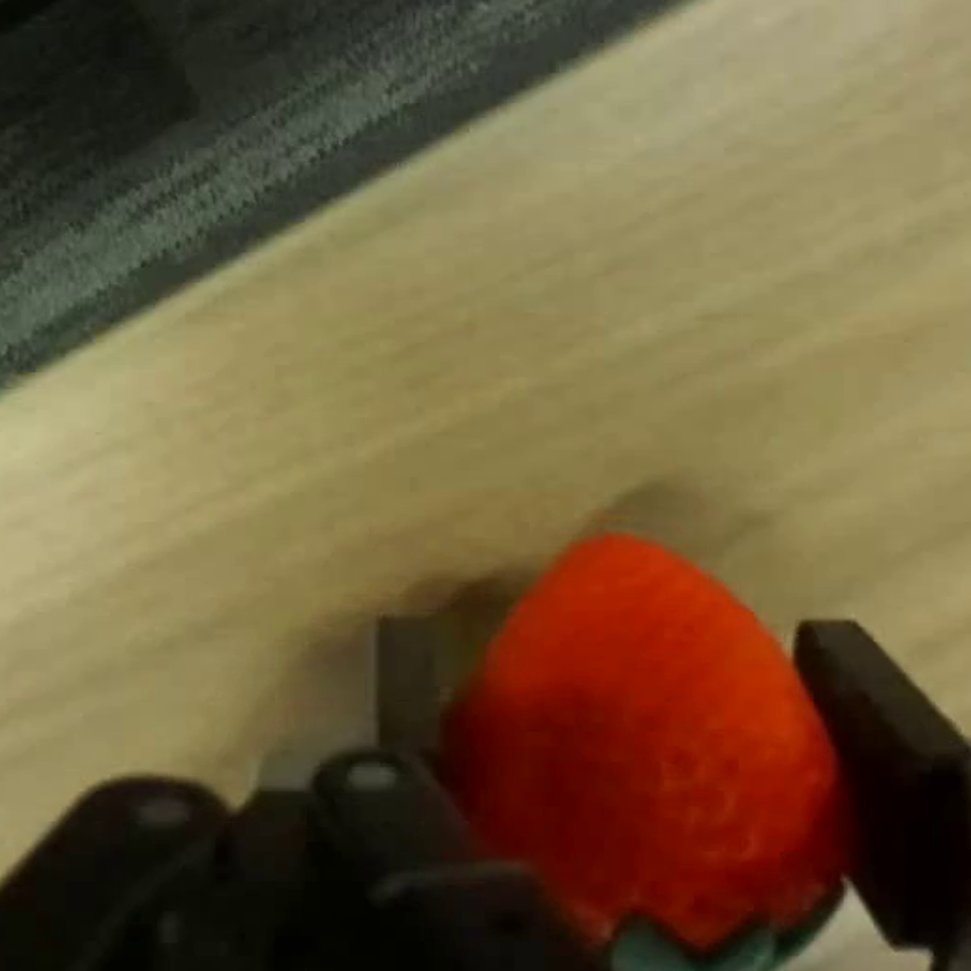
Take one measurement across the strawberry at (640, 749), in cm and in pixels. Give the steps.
Physical span ≈ 4.8 cm
Opposite edges: (503, 618), (824, 924)
Span in the image = √((824 − 503)² + (924 − 618)²) = 443 px
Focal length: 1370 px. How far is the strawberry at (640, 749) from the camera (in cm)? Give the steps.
Distance = focal length × physical span / span in the image = 1370 × 4.8 / 443 = 14.8 cm
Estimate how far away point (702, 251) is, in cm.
17.8
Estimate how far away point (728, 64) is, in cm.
17.3
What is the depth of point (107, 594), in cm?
18.2
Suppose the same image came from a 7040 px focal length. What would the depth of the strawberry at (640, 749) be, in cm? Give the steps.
Distance = focal length × physical span / span in the image = 7040 × 4.8 / 443 = 76.3 cm
